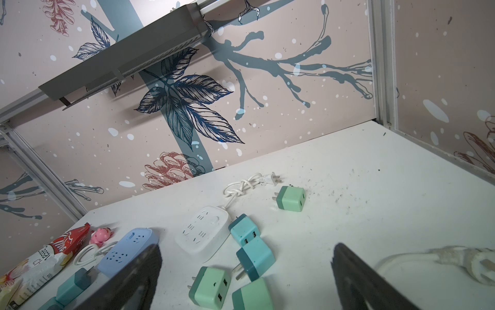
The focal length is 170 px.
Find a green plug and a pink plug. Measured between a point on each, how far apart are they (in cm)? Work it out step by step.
Green plug: at (291, 197), depth ≈ 32.6 cm
Pink plug: at (104, 234), depth ≈ 47.6 cm
Gap across the image ≈ 49.3 cm
Depth gap = 47.6 - 32.6 = 15.0 cm
Straight-line distance = √(gap across the image² + depth gap²) = √(49.3² + 15.0²) = 51.5 cm
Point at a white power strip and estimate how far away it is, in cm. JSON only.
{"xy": [201, 236], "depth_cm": 32.1}
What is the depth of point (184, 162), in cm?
65.0
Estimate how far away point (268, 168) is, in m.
0.492
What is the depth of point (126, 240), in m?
0.399
